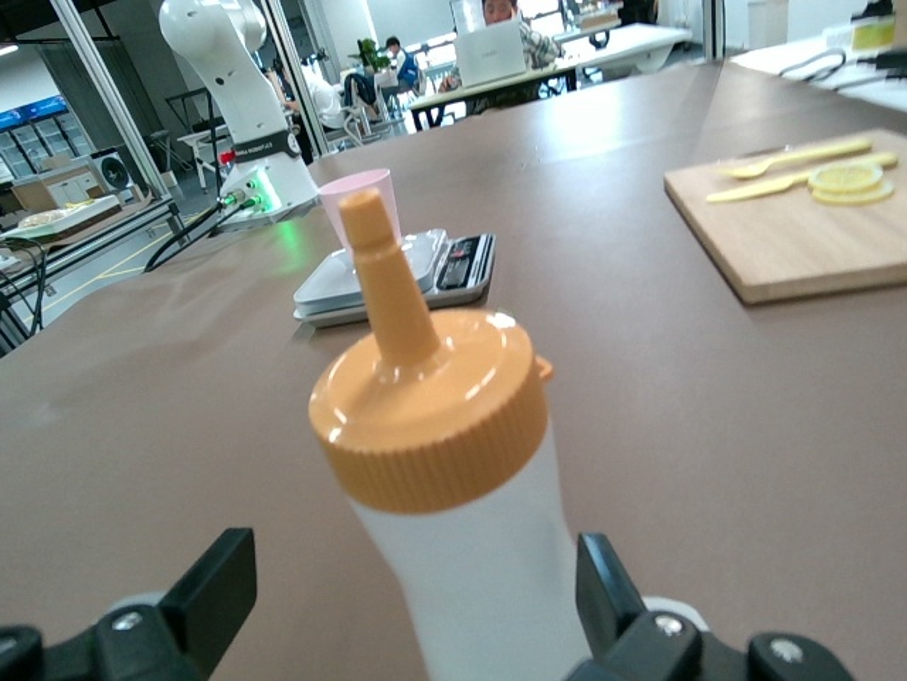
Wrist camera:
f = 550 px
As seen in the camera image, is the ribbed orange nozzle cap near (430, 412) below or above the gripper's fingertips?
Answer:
Above
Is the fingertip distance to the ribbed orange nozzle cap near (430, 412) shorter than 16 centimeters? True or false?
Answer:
True
